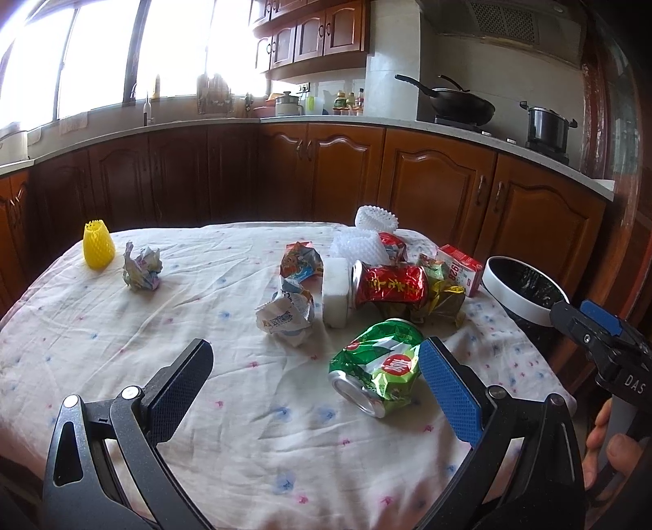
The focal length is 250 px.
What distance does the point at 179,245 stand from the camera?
0.42m

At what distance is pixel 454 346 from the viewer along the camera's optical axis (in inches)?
9.06

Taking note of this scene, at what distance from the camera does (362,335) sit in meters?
0.23

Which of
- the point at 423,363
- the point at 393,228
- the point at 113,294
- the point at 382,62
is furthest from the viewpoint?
the point at 382,62

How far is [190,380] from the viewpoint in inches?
3.29

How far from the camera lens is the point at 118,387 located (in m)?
0.16

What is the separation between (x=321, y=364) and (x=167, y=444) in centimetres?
15.9

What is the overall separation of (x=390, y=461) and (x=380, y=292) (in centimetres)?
17.1

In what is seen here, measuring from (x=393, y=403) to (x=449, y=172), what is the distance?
84.0 centimetres

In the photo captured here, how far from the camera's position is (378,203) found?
3.310 ft

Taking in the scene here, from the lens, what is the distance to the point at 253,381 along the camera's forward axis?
0.20 metres

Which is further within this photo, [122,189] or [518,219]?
[122,189]

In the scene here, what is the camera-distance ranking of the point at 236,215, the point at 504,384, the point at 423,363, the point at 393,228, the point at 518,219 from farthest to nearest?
the point at 236,215 > the point at 518,219 > the point at 393,228 > the point at 504,384 > the point at 423,363

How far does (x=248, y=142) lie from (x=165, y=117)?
0.67 meters

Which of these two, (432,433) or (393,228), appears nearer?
(432,433)

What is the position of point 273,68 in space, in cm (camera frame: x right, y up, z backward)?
(-31.4, 153.7, -146.9)

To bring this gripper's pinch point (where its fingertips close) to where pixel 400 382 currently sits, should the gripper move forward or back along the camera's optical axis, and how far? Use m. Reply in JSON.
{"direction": "forward", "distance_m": 0.039}

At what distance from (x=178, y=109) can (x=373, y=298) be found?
72.40 inches

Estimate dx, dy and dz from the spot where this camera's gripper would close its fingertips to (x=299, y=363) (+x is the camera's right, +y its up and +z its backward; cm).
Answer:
(-1.3, -5.5, -9.6)

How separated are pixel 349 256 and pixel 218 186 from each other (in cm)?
132.1

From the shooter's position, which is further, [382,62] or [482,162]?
[382,62]

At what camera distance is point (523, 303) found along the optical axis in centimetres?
27.7

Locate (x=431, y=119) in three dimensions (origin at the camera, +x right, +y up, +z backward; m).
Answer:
(0.600, 0.757, -1.019)

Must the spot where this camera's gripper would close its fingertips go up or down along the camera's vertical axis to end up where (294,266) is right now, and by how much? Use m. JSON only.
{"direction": "up", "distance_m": 0.037}

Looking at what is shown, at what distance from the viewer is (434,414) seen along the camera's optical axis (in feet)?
0.57

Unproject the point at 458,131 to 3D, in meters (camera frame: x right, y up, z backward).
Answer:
(0.481, 0.456, -0.648)

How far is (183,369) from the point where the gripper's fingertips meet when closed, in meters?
0.07
